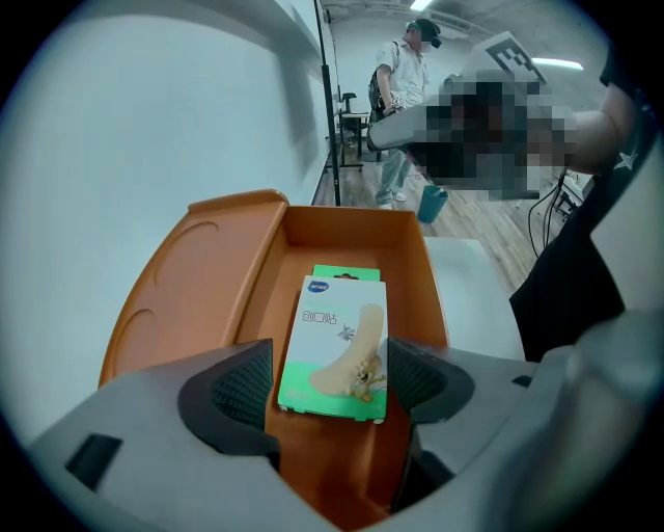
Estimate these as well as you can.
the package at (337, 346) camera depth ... 108 mm.
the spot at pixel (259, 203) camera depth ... 175 mm.
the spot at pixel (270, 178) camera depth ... 691 mm.
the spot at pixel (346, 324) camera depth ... 118 mm.
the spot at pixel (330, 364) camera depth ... 100 mm.
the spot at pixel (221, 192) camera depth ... 389 mm.
